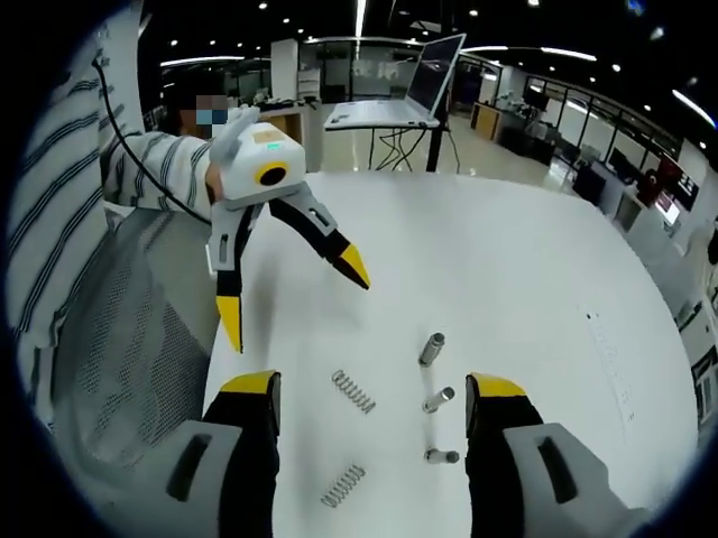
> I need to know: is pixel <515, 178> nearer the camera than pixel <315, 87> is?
Yes.
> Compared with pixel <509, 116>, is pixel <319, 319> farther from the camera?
No.
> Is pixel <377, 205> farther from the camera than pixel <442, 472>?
Yes.
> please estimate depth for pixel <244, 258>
35.2cm.
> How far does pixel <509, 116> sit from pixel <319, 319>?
498.7cm.
